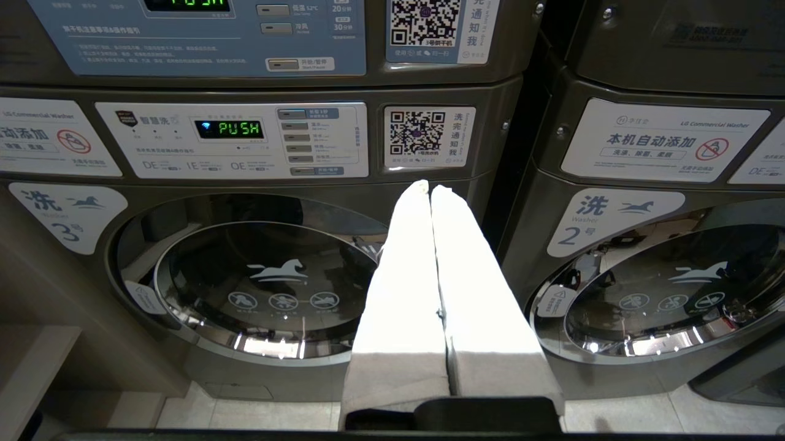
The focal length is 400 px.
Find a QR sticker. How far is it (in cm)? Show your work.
Pixel: (424, 19)
Endpoints: (390, 23), (459, 23)
Span in pixels = 459 - 390 = 69 px
Real span ≈ 6.4 cm
Distance = focal length · real span / span in pixels = 400 · 6.4 / 69 = 37.1 cm
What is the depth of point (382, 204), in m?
0.547
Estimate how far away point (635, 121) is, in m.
0.447
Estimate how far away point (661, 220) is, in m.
0.568
